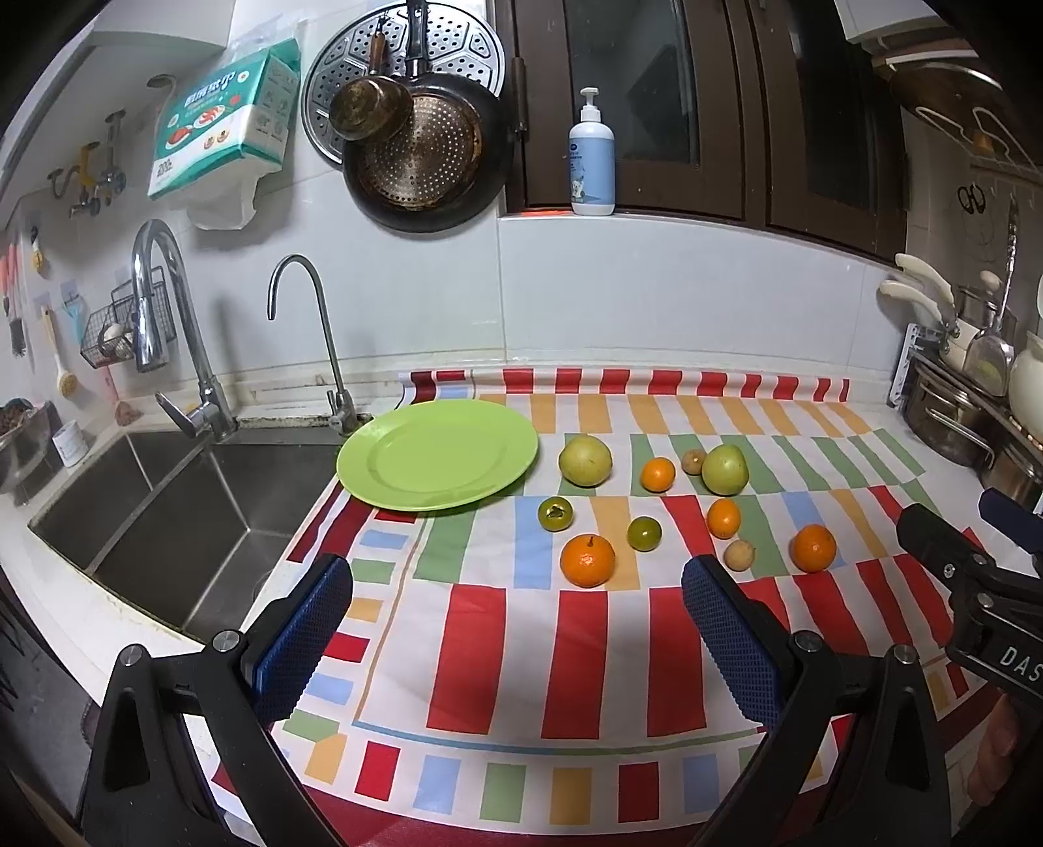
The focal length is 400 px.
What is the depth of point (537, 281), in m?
0.505
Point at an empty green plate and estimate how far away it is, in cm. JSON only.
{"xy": [439, 455], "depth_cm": 43.7}
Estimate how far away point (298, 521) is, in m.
0.599
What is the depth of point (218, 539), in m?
0.552
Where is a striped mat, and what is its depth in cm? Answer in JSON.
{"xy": [587, 652], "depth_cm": 23.6}
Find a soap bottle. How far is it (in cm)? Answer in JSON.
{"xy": [592, 163], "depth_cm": 41.5}
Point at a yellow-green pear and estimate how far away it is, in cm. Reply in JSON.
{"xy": [585, 460], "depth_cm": 36.5}
